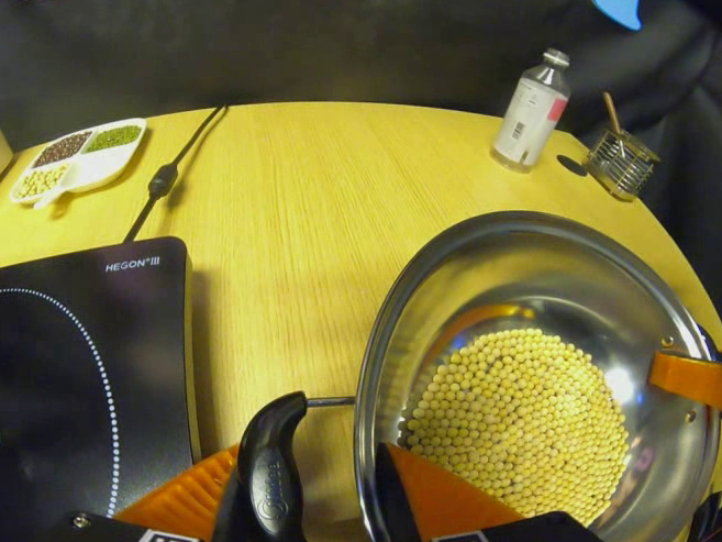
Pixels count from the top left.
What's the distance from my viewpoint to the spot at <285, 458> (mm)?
Looks like 102 millimeters.

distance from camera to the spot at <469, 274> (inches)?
The spot at <469, 274> sits about 7.3 inches away.

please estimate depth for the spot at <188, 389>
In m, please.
The camera is 0.131 meters from the spot at <188, 389>.

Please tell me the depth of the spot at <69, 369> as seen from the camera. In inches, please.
About 4.7 inches from the camera.

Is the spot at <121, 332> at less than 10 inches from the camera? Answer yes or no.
yes

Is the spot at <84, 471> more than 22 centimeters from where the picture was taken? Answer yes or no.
no

